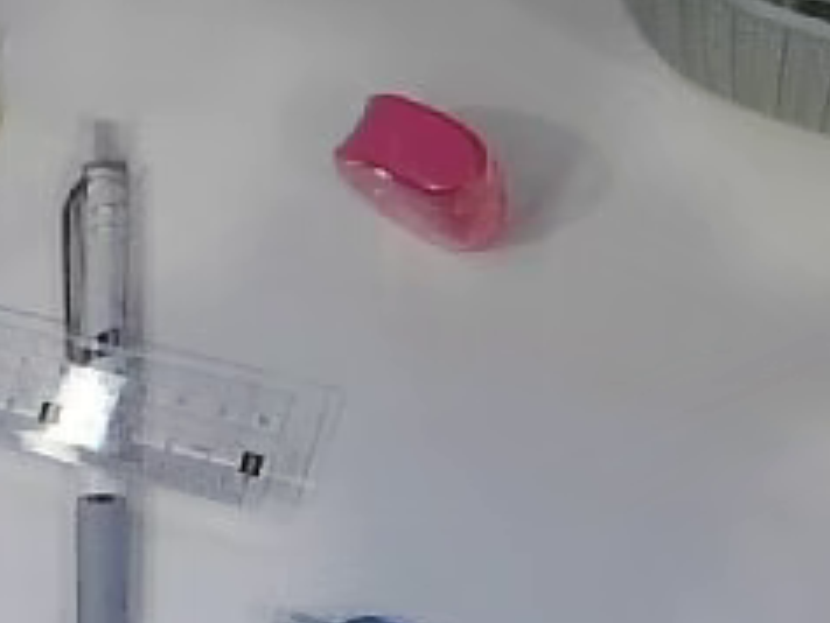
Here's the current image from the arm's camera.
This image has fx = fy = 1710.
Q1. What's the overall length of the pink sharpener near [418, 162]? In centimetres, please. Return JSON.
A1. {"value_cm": 4.2}

